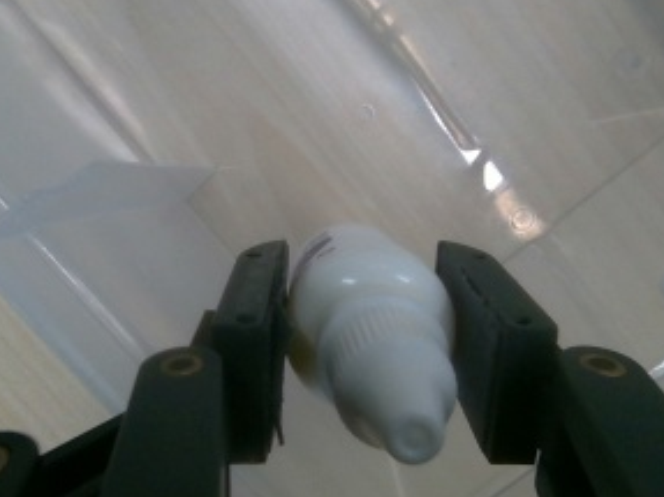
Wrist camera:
What's the camera depth reading for the point at (581, 33), in cm?
17.2 centimetres
distance from camera to the point at (422, 472), in cm?
20.0 centimetres
Based on this photo, what's the distance between the point at (332, 56) and the point at (598, 204), in cm?
10.8 centimetres
Please report the distance between the lens and the point at (598, 204). (in cm)
18.2 centimetres
Estimate depth: the point at (195, 125). (in cm)
17.7 centimetres
